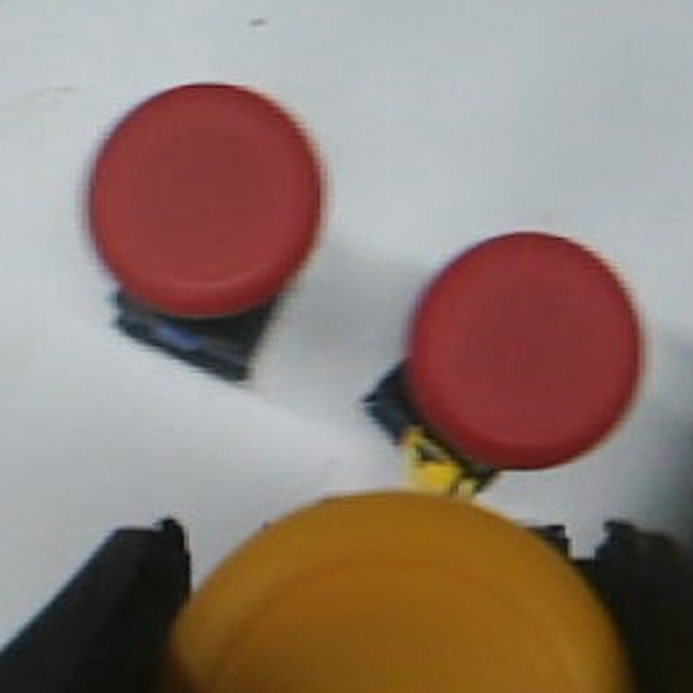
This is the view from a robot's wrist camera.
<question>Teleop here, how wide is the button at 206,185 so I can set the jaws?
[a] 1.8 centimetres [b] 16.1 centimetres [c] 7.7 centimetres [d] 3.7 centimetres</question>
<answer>[d]</answer>
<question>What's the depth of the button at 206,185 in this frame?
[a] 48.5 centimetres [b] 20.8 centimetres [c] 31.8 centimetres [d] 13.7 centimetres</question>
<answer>[b]</answer>
